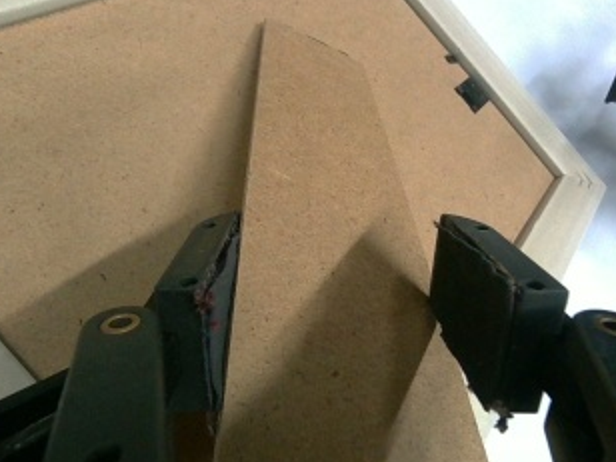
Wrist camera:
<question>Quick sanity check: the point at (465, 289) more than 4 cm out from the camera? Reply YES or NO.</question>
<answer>YES</answer>
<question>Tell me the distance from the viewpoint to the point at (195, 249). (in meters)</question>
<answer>0.082 m</answer>
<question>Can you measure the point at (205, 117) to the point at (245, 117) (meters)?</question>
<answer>0.012 m</answer>
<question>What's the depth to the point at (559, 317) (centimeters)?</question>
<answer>7.1 cm</answer>
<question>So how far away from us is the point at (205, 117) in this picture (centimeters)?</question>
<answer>12.6 cm</answer>
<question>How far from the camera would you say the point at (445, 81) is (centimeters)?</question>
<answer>19.2 cm</answer>
